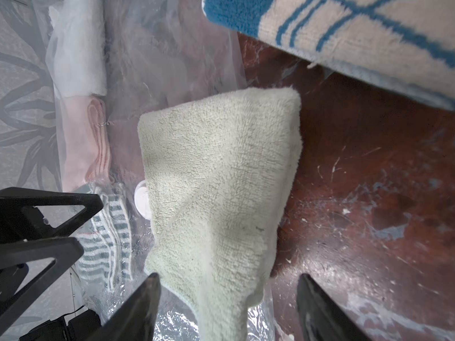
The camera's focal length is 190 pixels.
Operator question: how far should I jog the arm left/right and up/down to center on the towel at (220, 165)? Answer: Translate 0.7 centimetres left and 2.6 centimetres up.
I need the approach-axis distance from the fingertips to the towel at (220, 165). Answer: About 7.1 centimetres, forward only.
